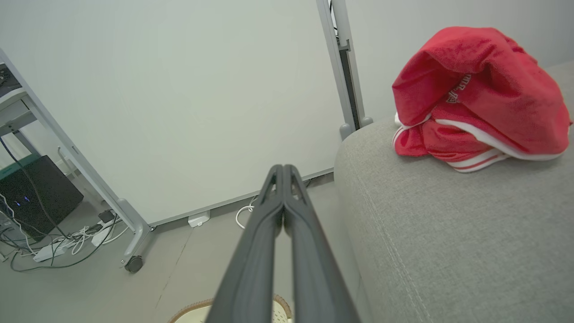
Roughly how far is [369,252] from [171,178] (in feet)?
2.688

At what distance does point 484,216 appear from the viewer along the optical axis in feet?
0.682

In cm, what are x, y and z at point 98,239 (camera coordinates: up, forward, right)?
(-43.7, 117.3, -102.7)

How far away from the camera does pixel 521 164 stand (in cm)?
23.0

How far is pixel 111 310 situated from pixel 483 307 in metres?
1.046

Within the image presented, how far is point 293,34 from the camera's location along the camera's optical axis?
0.640m

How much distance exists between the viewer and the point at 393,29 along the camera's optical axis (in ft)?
2.077

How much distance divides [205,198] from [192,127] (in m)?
0.320

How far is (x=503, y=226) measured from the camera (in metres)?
0.193

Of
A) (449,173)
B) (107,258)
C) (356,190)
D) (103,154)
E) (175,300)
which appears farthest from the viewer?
(107,258)

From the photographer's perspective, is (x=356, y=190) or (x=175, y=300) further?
(x=175, y=300)

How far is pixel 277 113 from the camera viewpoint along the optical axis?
754 mm

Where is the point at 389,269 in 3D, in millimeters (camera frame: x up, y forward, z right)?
(-119, 237, 115)

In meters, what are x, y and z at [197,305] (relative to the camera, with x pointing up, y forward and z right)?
(-0.317, 0.473, -0.190)

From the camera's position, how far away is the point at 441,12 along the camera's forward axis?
2.001ft

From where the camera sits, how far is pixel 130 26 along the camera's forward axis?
616 millimetres

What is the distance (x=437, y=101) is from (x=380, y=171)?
122mm

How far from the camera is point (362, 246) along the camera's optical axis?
12.10 inches

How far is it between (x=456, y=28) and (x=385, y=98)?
0.546 metres

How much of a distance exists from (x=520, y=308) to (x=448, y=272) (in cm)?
5.2

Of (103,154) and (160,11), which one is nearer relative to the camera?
(160,11)

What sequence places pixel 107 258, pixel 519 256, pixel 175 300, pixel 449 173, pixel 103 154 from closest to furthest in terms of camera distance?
pixel 519 256 → pixel 449 173 → pixel 175 300 → pixel 103 154 → pixel 107 258

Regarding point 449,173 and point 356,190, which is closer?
point 449,173
